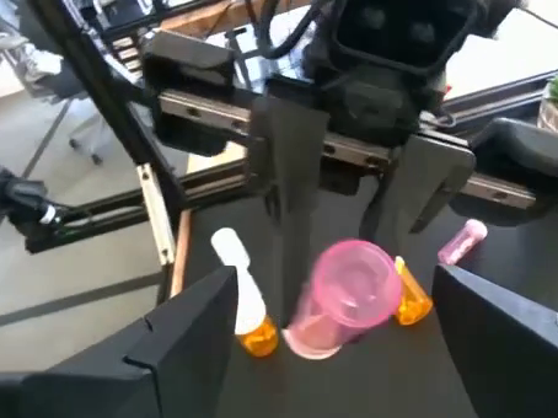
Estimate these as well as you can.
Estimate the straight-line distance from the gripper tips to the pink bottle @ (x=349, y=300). About 1.3 cm.
